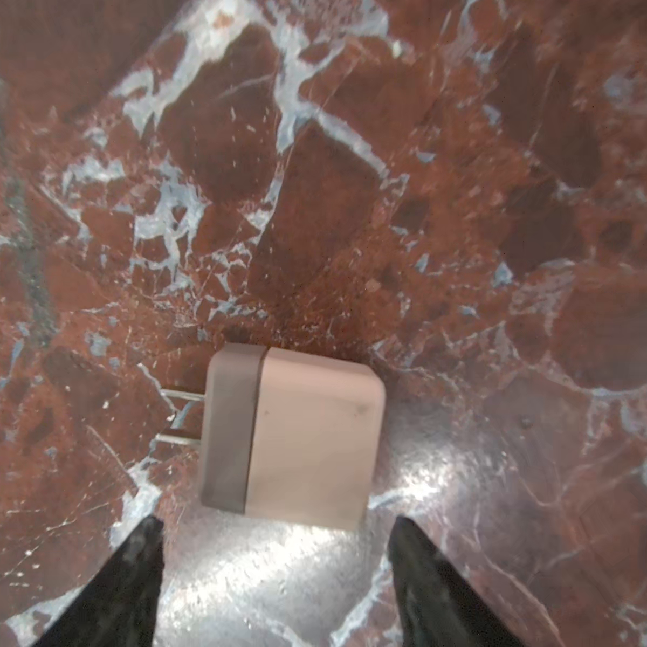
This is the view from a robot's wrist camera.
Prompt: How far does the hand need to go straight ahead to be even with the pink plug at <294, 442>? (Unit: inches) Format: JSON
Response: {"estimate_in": 0.5}

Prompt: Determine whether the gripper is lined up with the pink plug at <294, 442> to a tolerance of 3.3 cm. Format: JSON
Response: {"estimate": true}

